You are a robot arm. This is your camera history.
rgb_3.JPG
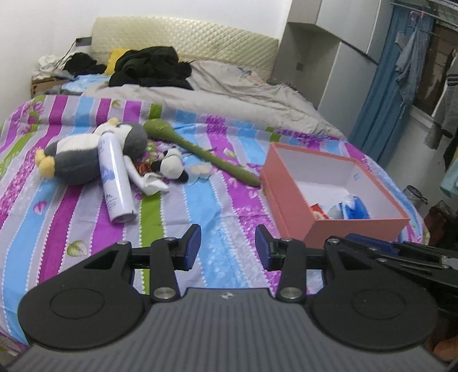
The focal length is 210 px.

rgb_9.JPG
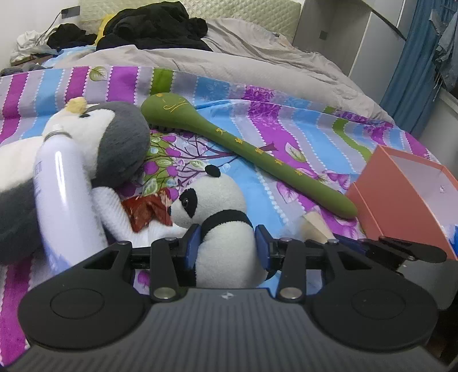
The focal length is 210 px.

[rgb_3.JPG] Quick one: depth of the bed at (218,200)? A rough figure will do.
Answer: The range from the camera to the bed at (218,200) is 20 inches.
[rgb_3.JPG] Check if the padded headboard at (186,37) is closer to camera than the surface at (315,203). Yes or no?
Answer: No.
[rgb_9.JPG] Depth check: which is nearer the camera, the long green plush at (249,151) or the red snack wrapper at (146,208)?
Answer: Between the long green plush at (249,151) and the red snack wrapper at (146,208), the lens is nearest to the red snack wrapper.
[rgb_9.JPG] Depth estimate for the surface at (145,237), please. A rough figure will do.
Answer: The scene depth at the surface at (145,237) is 8 inches.
